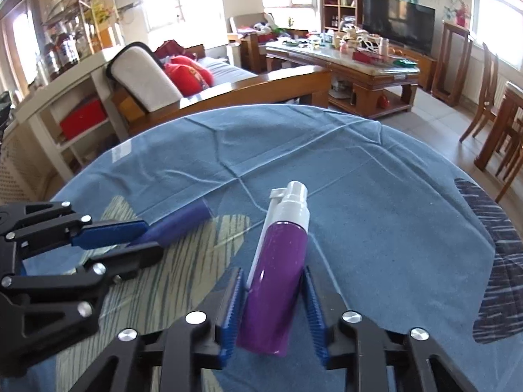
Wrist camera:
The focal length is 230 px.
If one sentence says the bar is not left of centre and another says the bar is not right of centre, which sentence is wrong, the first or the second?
the first
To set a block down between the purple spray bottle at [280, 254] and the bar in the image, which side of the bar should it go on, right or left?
right
